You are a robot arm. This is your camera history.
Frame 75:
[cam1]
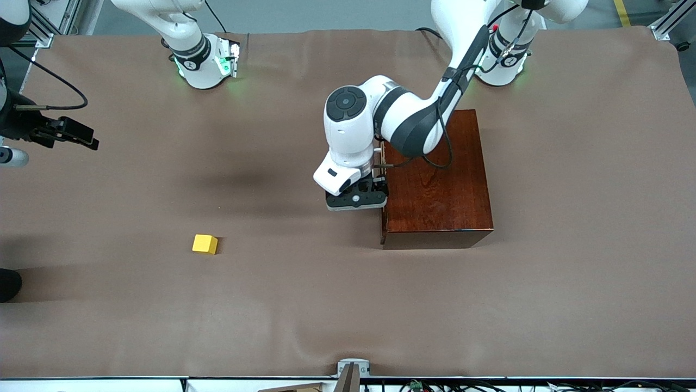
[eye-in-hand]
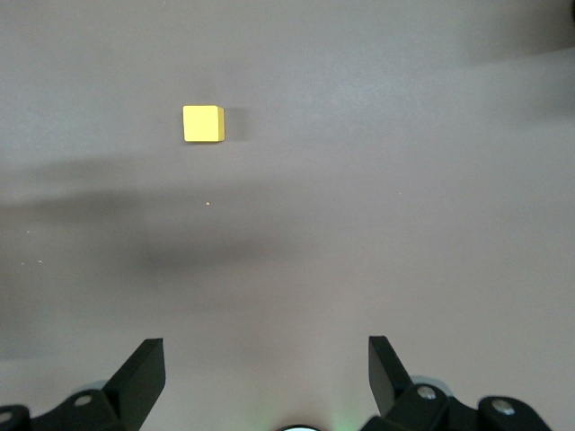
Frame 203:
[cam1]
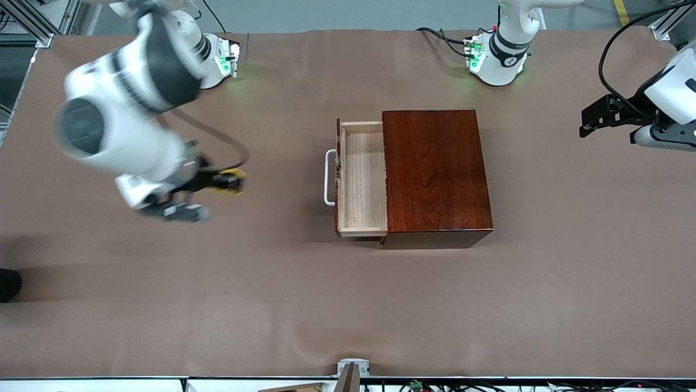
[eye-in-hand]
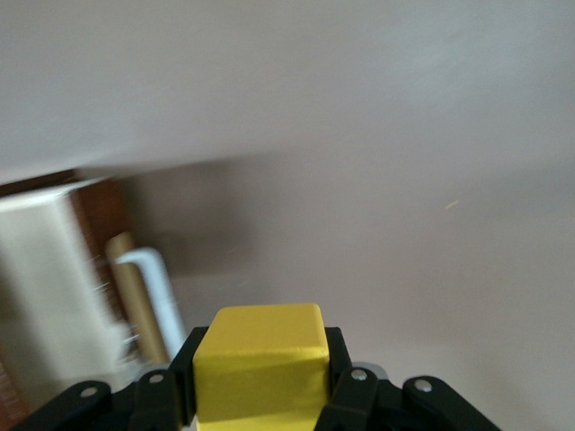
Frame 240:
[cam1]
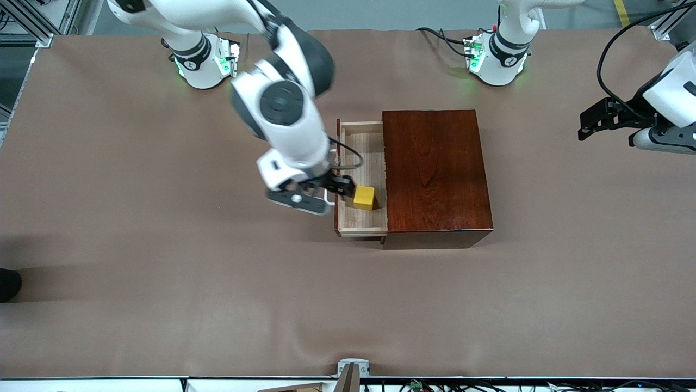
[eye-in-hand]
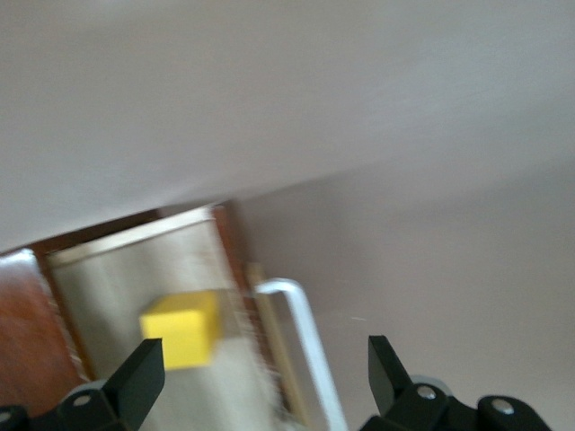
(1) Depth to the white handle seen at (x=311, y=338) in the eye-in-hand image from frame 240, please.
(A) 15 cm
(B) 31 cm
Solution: B
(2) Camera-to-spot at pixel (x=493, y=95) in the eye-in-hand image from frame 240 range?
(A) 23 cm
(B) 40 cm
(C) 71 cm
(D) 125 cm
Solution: B
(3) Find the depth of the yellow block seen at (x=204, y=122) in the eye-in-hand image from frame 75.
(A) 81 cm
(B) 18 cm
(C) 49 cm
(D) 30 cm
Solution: C
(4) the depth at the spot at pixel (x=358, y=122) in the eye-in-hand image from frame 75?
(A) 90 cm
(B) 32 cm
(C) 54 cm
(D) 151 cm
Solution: C
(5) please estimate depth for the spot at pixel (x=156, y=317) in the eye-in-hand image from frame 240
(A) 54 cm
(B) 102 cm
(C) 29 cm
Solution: C
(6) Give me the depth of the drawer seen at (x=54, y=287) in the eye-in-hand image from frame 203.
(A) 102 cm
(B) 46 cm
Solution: B
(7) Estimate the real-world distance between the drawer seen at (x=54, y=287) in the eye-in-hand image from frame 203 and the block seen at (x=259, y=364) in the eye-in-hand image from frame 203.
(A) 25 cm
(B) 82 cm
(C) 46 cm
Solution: C
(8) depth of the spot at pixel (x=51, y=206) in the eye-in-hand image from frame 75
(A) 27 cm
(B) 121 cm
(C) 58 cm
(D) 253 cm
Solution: C
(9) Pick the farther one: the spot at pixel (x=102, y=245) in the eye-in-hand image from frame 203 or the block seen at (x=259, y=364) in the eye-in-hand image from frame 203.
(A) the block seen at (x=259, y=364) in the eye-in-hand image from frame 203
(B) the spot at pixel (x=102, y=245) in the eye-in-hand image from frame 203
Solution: B
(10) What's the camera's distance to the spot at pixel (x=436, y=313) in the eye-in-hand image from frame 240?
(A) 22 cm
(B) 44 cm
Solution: B
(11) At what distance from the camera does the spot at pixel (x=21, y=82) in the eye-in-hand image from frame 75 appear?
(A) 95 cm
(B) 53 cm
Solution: B
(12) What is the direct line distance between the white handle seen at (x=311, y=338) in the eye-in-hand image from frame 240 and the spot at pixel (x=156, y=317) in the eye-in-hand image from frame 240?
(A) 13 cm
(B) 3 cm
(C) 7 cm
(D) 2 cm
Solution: A
